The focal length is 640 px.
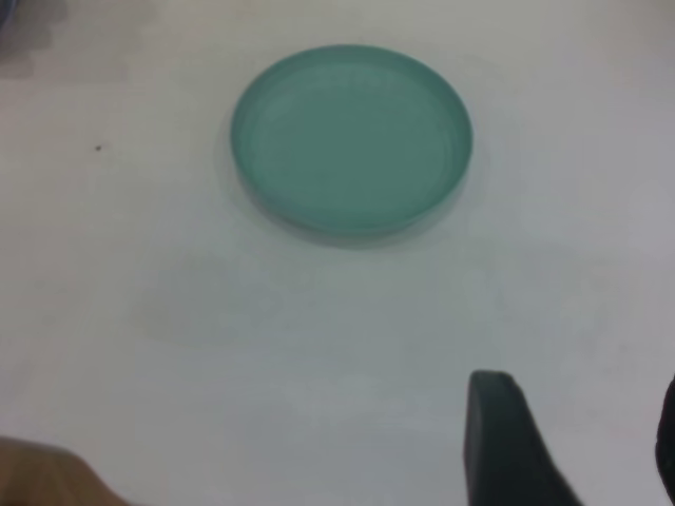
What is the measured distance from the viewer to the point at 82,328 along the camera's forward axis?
0.463 meters

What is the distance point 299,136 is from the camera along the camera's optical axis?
21.57 inches

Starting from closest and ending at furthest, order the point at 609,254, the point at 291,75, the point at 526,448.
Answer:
the point at 526,448
the point at 609,254
the point at 291,75

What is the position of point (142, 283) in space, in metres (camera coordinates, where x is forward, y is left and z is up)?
(0.482, 0.141, -0.018)

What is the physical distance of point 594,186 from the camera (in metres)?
0.534

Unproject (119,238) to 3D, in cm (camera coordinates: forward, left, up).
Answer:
(50.2, 16.5, 1.5)

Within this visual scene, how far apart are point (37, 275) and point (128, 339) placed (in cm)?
9.1

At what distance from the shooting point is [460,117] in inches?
21.51

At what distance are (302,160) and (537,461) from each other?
0.459 meters

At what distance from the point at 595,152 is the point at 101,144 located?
420mm

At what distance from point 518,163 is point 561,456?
9.57 inches

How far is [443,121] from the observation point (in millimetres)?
552

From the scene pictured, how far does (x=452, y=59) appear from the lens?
1.990ft

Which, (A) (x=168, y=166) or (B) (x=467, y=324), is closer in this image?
(B) (x=467, y=324)

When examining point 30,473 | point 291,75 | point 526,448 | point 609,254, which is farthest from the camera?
point 291,75

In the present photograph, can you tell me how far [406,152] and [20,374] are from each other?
33.8cm

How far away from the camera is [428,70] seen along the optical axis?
569 millimetres

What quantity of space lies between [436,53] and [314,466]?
15.64 inches

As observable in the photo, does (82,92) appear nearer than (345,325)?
No

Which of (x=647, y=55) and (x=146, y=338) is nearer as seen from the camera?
(x=146, y=338)

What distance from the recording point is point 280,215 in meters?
0.512

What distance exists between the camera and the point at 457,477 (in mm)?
415

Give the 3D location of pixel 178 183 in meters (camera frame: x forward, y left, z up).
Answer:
(0.529, 0.126, 0.061)
